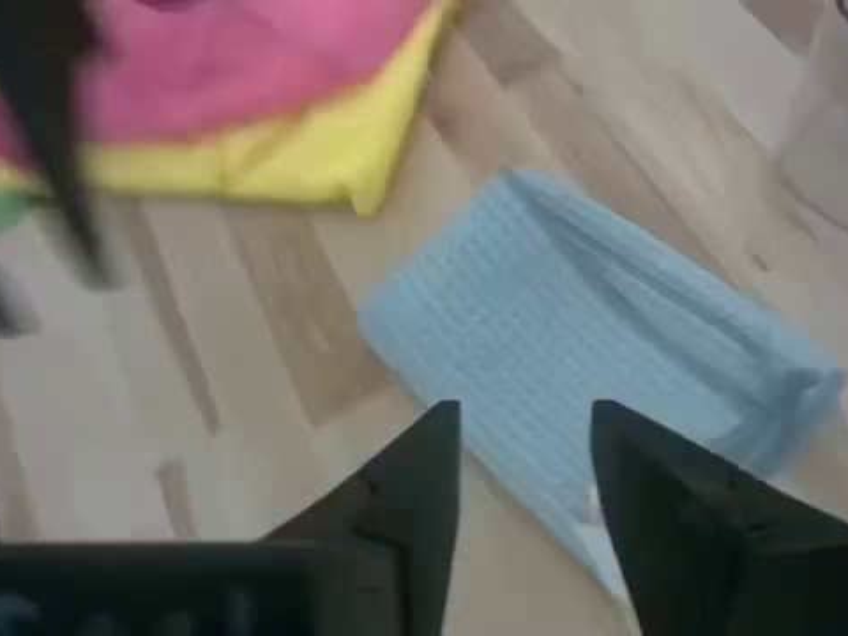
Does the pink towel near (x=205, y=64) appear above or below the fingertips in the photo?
Above
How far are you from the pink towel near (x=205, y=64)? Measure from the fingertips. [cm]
~32.1 centimetres
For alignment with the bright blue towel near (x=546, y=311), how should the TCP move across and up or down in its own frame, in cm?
Right 2.6 centimetres / down 3.9 centimetres
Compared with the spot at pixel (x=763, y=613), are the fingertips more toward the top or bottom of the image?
Top
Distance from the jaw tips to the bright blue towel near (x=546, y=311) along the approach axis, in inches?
~6.6 inches
